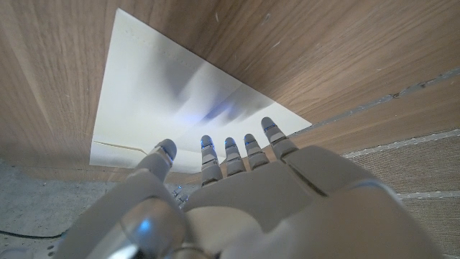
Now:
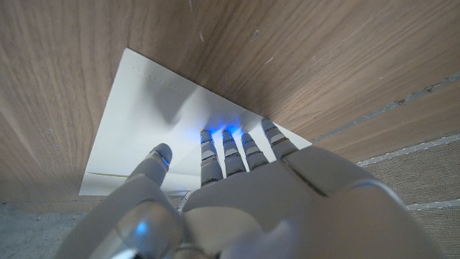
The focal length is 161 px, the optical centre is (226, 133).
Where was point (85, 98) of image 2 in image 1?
[103, 67]
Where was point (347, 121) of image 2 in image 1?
[344, 110]
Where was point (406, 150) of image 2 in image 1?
[397, 144]
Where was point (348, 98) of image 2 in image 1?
[347, 87]
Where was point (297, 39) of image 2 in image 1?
[304, 26]
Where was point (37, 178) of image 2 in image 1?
[48, 143]
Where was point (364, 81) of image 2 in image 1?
[362, 72]
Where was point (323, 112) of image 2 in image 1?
[322, 99]
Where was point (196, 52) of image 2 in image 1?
[210, 31]
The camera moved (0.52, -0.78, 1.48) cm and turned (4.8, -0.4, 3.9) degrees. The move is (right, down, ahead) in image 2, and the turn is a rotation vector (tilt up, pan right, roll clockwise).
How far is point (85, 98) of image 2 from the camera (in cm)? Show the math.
Same point in image 1: (103, 67)
Lens distortion: small, but non-square pixels can throw off triangulation
Estimated depth ≈ 13.6 cm
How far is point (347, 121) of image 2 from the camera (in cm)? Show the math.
Same point in image 1: (344, 110)
Lens distortion: small
With the camera's turn undone = (344, 110) rotated by (-4.8, 0.4, -3.9) degrees = (343, 116)
Shift in y = 116 - 121 = -5 px, too small to triangulate
Estimated depth ≈ 22.3 cm
